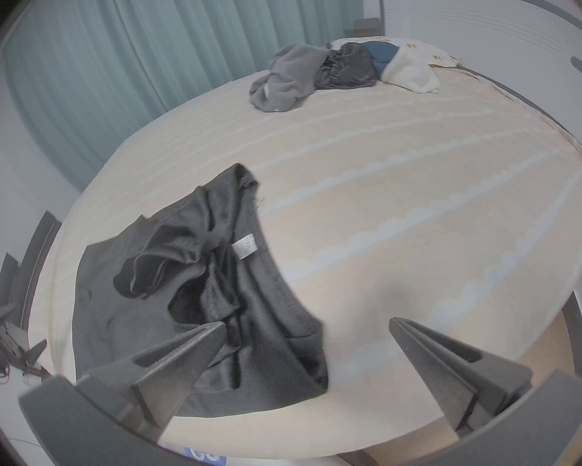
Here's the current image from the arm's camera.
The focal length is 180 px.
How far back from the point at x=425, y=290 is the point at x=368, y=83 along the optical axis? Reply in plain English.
Approximately 23.0 centimeters.
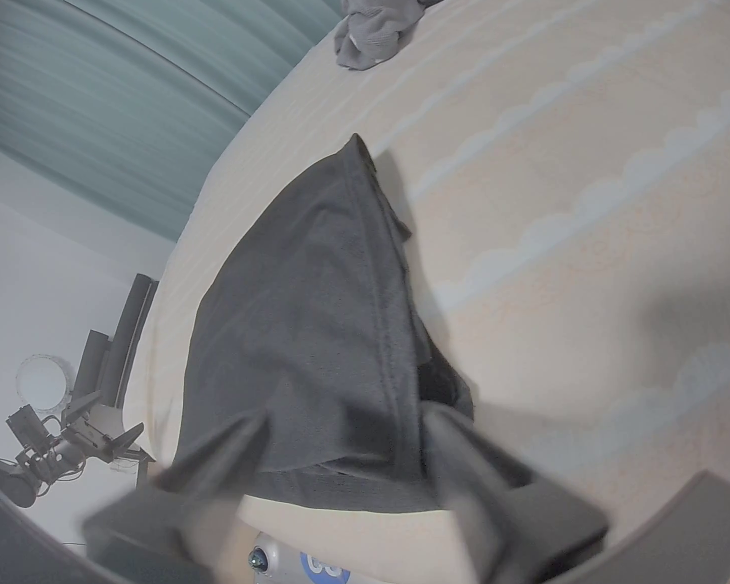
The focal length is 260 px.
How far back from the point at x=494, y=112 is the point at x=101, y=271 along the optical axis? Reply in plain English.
Approximately 160.5 centimeters.
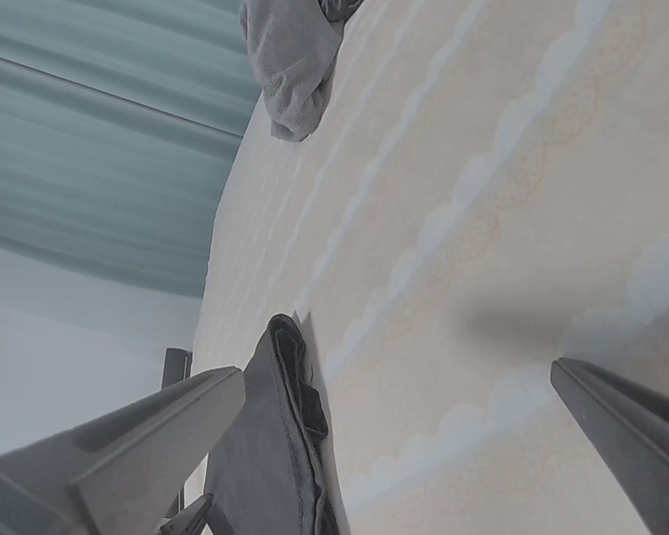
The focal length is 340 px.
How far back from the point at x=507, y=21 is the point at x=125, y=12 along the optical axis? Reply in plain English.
Approximately 98.3 centimeters.
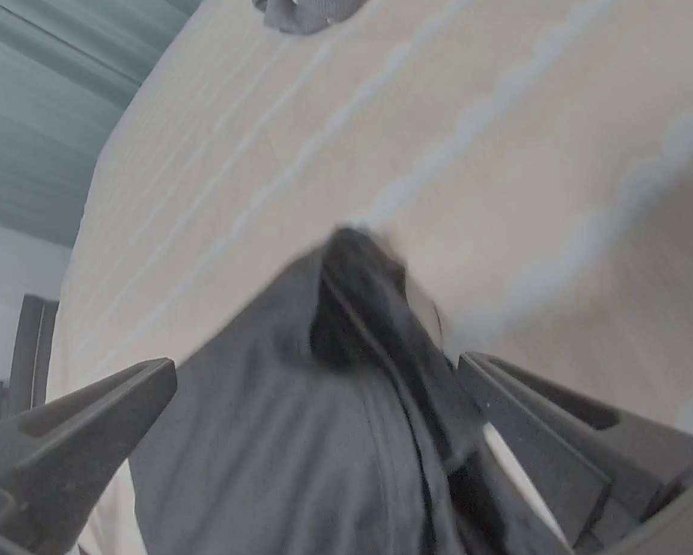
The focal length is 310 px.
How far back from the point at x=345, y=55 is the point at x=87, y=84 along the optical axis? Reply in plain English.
Approximately 77.5 centimeters.
